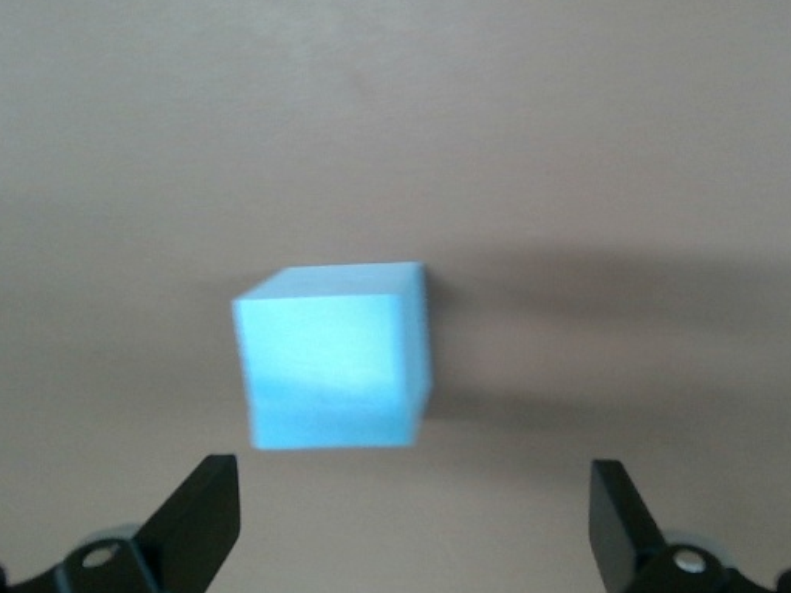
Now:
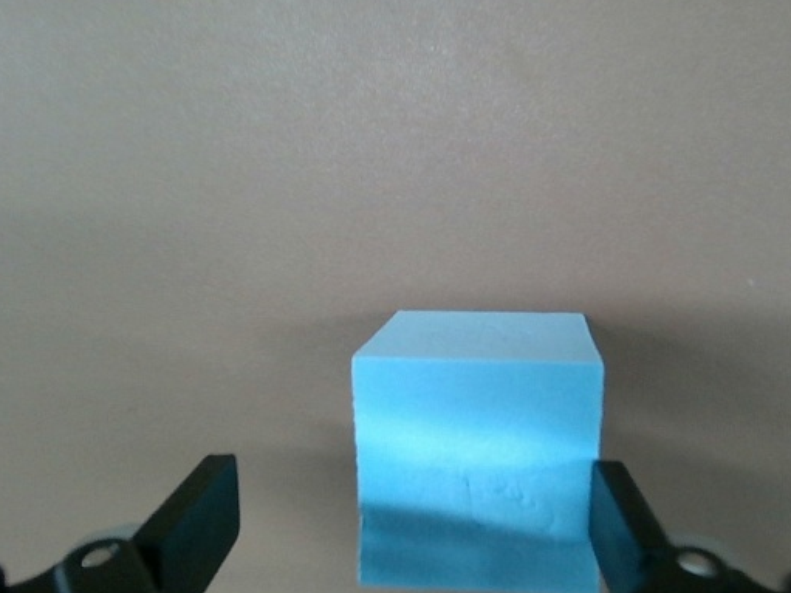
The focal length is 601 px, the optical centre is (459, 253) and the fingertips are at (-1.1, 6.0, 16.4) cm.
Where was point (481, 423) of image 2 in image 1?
[325, 340]
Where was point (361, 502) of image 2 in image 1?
[253, 397]
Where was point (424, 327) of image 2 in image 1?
[299, 278]
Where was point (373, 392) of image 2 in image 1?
[252, 325]
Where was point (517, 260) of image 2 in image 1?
[367, 225]
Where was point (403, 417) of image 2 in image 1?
[274, 341]
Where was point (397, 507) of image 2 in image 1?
[275, 397]
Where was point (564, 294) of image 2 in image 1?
[401, 248]
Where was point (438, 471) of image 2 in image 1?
[301, 374]
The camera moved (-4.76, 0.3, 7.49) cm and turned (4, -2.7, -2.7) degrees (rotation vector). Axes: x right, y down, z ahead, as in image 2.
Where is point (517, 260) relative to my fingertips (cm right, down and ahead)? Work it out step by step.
Match in image 1: (367, 225)
Lens distortion: small
Corrected for the turn = (367, 225) rotated by (-4, 2.7, 2.7) degrees = (396, 263)
Parallax in x = 396 - 517 = -121 px
Pixels from centre = 396 - 459 = -63 px
Depth = (focal length * move right - pixels from centre * move ahead) / parallax = (601 * (-4.76) - (-63) * 7.49) / (-121) = (-2860.76 - (-471.87)) / (-121) = -2388.89 / (-121) = 19.7 cm
Right of the camera = (x - centre x) * depth / focal length = (517 - 459) * 19.7 / 601 = 1.9 cm
Down from the camera = (y - centre y) * depth / focal length = (260 - 253) * 19.7 / 601 = 0.2 cm
From the fingertips = (right, down, depth) - fingertips = (1.9, 0.2, 19.7) - (-1.1, 6.0, 16.4) = (3.0, -5.8, 3.3) cm
Between the fingers? no
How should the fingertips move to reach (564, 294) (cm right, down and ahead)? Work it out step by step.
Match in image 1: (401, 248)
Lens distortion: small
Corrected for the turn = (401, 248) rotated by (-4, 2.7, 2.7) degrees = (429, 288)
Parallax in x = 429 - 564 = -135 px
Pixels from centre = 429 - 459 = -30 px
Depth = (focal length * move right - pixels from centre * move ahead) / parallax = (601 * (-4.76) - (-30) * 7.49) / (-135) = (-2860.76 - (-224.7)) / (-135) = -2636.06 / (-135) = 19.5 cm
Right of the camera = (x - centre x) * depth / focal length = (564 - 459) * 19.5 / 601 = 3.4 cm
Down from the camera = (y - centre y) * depth / focal length = (294 - 253) * 19.5 / 601 = 1.3 cm
From the fingertips = (right, down, depth) - fingertips = (3.4, 1.3, 19.5) - (-1.1, 6.0, 16.4) = (4.5, -4.7, 3.1) cm
Between the fingers? no
